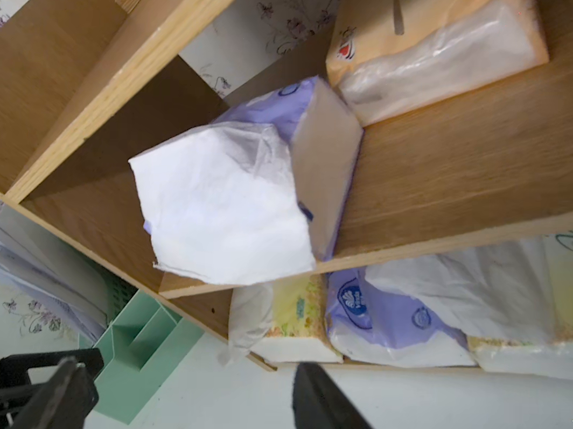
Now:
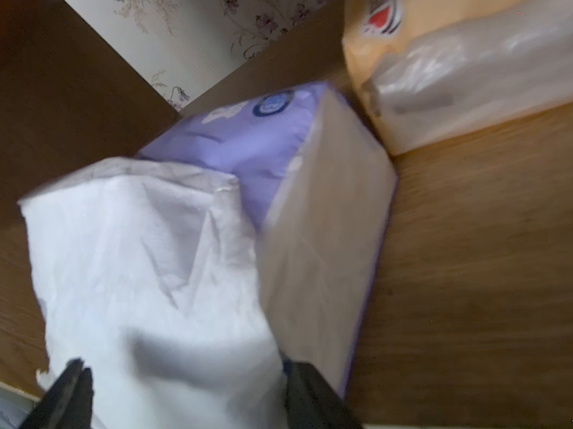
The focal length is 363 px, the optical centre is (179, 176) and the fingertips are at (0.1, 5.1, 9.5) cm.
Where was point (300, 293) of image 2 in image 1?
[310, 177]
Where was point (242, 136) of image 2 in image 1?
[273, 106]
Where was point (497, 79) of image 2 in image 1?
[399, 87]
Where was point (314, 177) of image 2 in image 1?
[314, 121]
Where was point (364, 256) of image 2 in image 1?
[344, 169]
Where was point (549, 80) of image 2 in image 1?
[426, 88]
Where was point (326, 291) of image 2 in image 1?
[323, 180]
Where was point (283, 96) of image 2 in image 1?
[294, 85]
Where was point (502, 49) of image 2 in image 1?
[396, 72]
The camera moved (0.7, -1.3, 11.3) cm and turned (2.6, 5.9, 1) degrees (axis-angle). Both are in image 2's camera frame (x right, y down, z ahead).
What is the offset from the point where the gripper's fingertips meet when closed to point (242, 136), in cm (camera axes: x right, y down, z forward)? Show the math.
Same point in image 1: (273, 106)
Lens distortion: small, but non-square pixels can throw off triangulation
Depth by eye ≈ 12.9 cm
Right of the camera = (x - centre x) · depth / focal length = (242 - 179) · 12.9 / 363 = 2.2 cm
Down from the camera = (y - centre y) · depth / focal length = (136 - 176) · 12.9 / 363 = -1.4 cm
Offset = (right, down, depth) - fingertips = (2.2, -1.4, 12.9) - (0.1, 5.1, 9.5) = (2.1, -6.5, 3.4) cm
If I closed now, would that point be between the fingertips? no
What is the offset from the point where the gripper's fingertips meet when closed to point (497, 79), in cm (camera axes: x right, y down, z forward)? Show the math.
Same point in image 1: (399, 87)
Lens distortion: small
With the camera's turn undone = (399, 87) rotated by (-2.6, -5.9, -1) degrees = (348, 105)
Parallax in x = 348 - 497 = -149 px
Pixels from centre = 348 - 179 = 169 px
Depth = (focal length · move right - pixels from centre · move ahead) / parallax = (363 · 0.7 - 169 · 11.3) / (-149) = (254.1 - 1909.7) / (-149) = -1655.6 / (-149) = 11.1 cm
Right of the camera ≈ 9.7 cm
Down from the camera ≈ -2.8 cm
Offset = (right, down, depth) - fingertips = (9.7, -2.8, 11.1) - (0.1, 5.1, 9.5) = (9.6, -7.9, 1.6) cm
If I closed now, would that point be between the fingertips? no
